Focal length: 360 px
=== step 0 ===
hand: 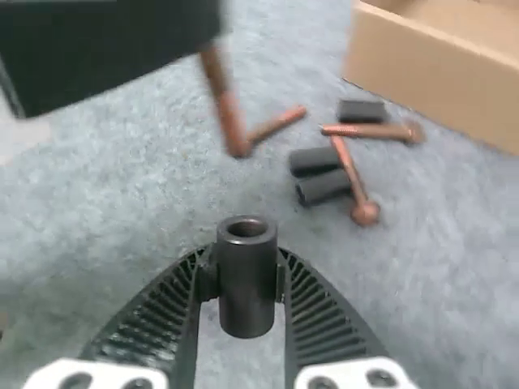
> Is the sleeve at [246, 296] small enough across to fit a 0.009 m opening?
No.
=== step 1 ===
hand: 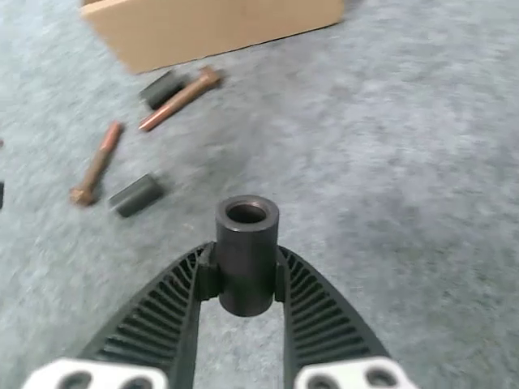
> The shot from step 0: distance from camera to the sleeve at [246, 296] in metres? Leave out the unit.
0.119
